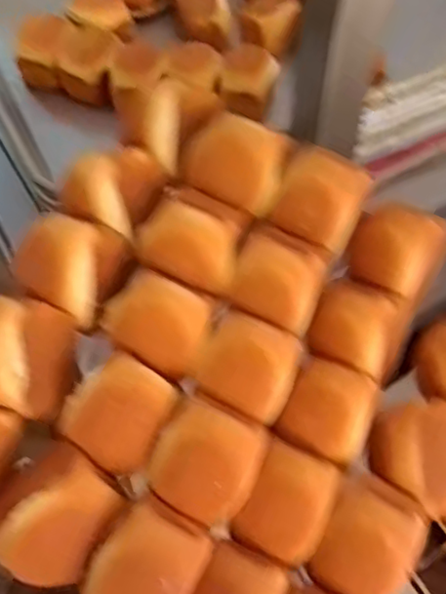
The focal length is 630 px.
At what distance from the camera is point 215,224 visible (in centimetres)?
31.8

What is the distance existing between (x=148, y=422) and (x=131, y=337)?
4.5 cm

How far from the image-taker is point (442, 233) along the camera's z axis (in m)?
0.328

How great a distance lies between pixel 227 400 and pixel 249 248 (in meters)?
0.077

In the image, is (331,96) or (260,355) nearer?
(260,355)

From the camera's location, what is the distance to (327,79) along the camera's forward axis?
1.342 feet

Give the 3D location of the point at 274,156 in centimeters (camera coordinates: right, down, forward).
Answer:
(2.7, -7.4, 33.6)

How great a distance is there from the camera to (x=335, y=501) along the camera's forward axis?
28.5 centimetres

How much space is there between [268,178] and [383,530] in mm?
184

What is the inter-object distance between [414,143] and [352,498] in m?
0.426

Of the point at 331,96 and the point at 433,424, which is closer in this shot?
the point at 433,424

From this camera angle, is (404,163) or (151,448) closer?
(151,448)

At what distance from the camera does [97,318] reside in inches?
12.52

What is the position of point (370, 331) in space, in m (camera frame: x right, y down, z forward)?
(0.073, 0.017, 0.312)

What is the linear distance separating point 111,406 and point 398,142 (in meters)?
0.402

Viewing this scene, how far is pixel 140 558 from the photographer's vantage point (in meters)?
0.260

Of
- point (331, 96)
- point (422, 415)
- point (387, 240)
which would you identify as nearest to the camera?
point (422, 415)

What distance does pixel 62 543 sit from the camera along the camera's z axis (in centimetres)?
27.2

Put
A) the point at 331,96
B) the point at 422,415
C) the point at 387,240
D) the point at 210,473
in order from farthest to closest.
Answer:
1. the point at 331,96
2. the point at 387,240
3. the point at 422,415
4. the point at 210,473

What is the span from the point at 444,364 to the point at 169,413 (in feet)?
0.471

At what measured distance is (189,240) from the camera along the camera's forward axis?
31.6 centimetres

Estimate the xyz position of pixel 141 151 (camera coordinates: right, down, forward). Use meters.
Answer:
(-0.044, -0.077, 0.342)

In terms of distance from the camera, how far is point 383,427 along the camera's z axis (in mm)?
307
